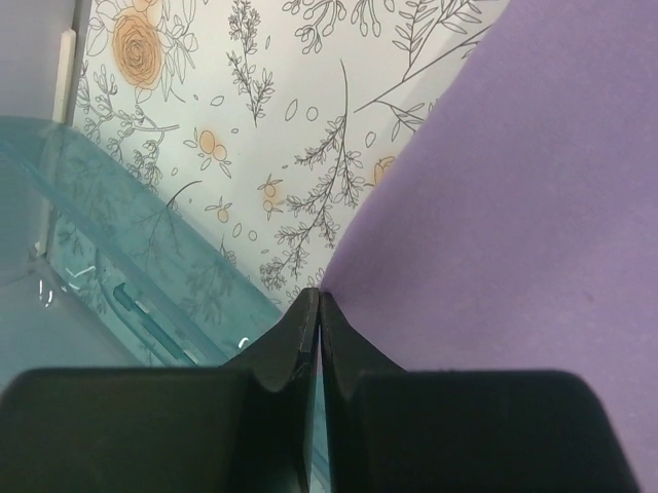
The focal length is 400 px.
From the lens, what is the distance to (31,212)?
13.31 inches

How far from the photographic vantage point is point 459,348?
0.190 meters

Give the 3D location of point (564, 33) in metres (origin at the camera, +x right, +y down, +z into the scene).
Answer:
(0.081, -0.072, 0.132)

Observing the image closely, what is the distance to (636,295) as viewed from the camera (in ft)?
0.504

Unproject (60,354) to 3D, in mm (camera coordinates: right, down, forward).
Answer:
(-234, 94, 358)

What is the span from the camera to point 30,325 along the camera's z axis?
36.4 centimetres

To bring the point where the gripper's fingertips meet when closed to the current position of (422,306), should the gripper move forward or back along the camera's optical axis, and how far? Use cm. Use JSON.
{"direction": "forward", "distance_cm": 4.0}

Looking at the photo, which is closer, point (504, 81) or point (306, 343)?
point (306, 343)

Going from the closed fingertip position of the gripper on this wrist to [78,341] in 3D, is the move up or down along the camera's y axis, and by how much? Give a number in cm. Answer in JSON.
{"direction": "down", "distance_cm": 6.6}

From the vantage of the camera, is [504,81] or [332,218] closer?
[504,81]

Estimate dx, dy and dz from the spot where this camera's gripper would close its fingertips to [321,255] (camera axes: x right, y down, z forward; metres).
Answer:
(0.002, -0.015, 0.063)

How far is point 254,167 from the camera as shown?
0.212 m

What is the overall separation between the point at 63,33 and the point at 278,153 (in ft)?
0.557

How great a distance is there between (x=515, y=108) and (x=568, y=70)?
1.9 centimetres

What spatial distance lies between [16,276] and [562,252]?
451 mm

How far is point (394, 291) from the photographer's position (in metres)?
0.190

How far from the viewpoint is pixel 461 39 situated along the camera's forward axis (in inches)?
5.72

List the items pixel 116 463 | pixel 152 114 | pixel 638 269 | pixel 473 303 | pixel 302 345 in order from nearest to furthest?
pixel 116 463, pixel 302 345, pixel 638 269, pixel 473 303, pixel 152 114

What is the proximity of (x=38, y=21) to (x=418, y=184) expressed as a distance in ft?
0.825

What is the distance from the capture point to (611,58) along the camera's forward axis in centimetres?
12.9

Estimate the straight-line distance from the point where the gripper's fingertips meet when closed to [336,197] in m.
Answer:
0.063

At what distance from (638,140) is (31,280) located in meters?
0.470

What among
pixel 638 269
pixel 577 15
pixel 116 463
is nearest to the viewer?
pixel 116 463

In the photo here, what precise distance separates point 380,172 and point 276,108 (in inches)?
2.37

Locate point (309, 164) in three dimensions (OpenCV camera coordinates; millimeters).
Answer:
(-5, -41, 195)

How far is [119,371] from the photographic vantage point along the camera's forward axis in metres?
0.034

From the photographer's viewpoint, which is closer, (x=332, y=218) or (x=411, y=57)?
(x=411, y=57)
